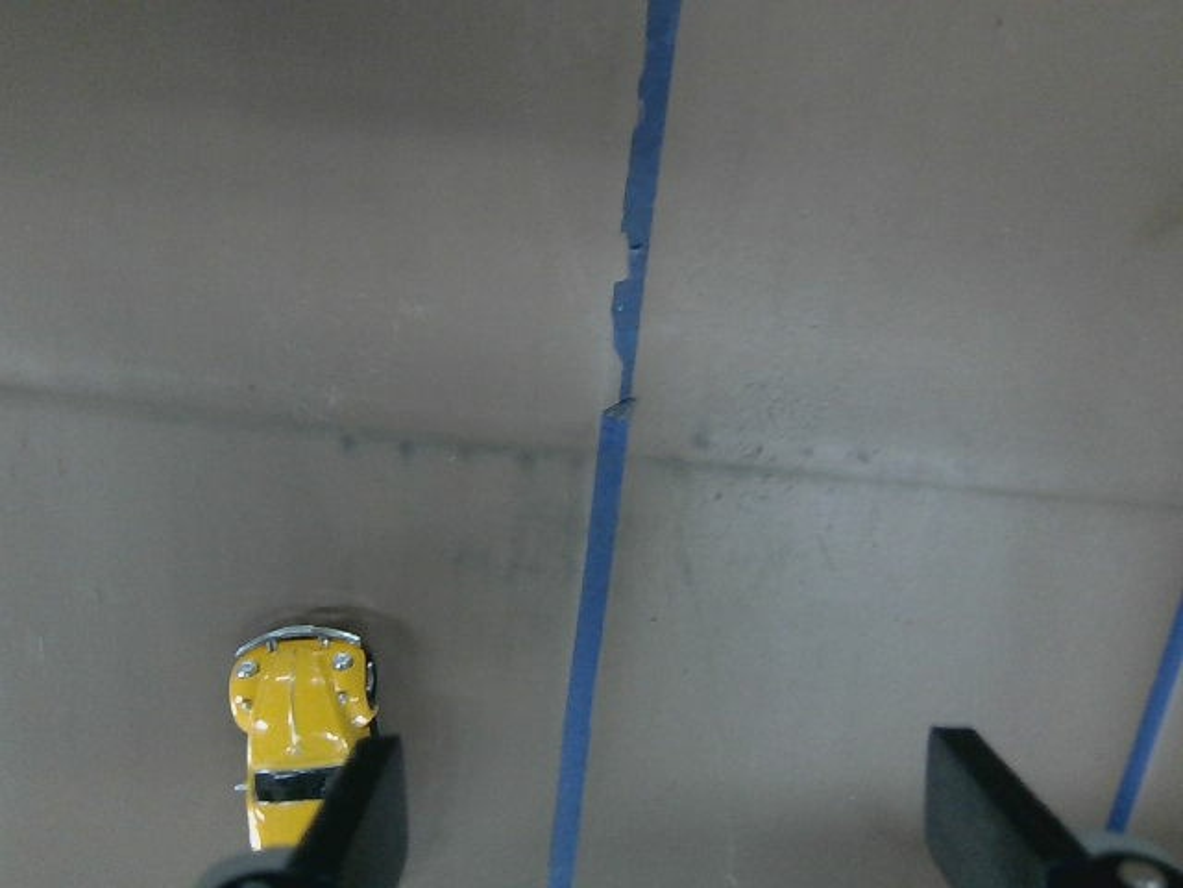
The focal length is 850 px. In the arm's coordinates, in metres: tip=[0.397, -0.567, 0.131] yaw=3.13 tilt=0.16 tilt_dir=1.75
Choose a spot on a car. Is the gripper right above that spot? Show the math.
Car: at (302, 679)
Where the gripper would land: (616, 501)
Gap right in the picture: about -0.110 m
Gap up in the picture: about -0.053 m
Picture right, in the arm's axes = (cos(yaw), sin(yaw)) = (cos(3.13), sin(3.13)) = (-1.000, 0.012)
Picture up, in the arm's axes = (-sin(yaw), cos(yaw)) = (-0.012, -1.000)
Move = gap right * picture right + gap up * picture up = -0.110 * (-1.000, 0.012) + (-0.053) * (-0.012, -1.000) = (0.111, 0.052) m
New position = tip + move = (0.397, -0.567) + (0.111, 0.052) = (0.508, -0.515) m
Length of the move = sqrt(0.111^2 + 0.052^2) = 0.123 m
Lined up (within 0.02 m)? 0.123 >= 0.02, so no
